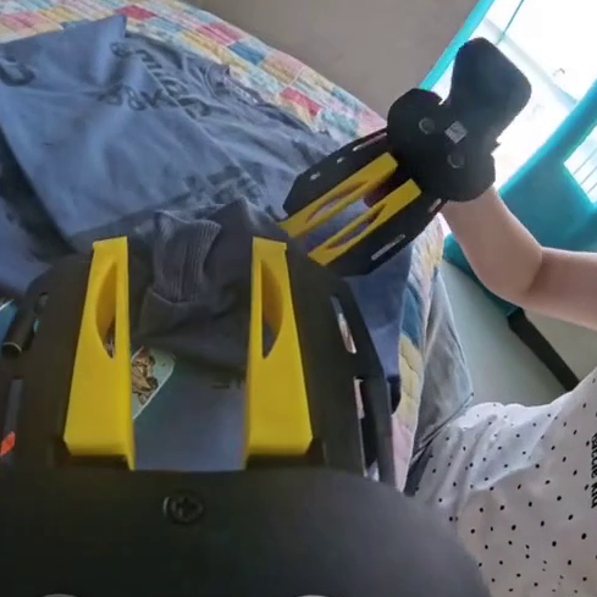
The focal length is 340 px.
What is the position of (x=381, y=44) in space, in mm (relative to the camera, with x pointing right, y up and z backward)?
(433, 1048, -1222)

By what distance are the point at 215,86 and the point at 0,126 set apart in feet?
1.02

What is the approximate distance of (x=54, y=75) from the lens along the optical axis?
0.806 ft

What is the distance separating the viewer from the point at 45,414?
0.188ft

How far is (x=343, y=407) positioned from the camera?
3.06 inches

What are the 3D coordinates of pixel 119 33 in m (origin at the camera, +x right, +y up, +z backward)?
(-0.242, 0.386, -0.347)

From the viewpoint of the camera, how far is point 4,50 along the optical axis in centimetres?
21.3

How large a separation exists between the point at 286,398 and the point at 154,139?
298 mm

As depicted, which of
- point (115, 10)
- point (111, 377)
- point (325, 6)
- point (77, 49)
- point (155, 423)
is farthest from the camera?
point (325, 6)

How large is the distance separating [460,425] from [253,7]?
167.3cm

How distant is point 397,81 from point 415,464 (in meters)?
1.47

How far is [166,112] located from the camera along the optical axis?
12.32 inches

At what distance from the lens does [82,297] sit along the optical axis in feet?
0.26

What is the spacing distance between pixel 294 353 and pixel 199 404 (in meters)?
0.15

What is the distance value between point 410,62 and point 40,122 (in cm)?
154.5

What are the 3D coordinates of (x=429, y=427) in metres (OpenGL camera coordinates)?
(0.232, -0.223, -0.570)

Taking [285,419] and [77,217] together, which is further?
[77,217]

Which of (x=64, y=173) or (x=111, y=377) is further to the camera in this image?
(x=64, y=173)

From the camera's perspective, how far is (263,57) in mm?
565

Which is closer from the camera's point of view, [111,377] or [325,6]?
[111,377]

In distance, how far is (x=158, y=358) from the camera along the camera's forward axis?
0.683 feet

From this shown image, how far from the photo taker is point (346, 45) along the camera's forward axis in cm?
125.3

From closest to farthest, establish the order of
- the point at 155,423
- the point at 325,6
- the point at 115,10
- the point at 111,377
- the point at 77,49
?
the point at 111,377 < the point at 155,423 < the point at 77,49 < the point at 115,10 < the point at 325,6
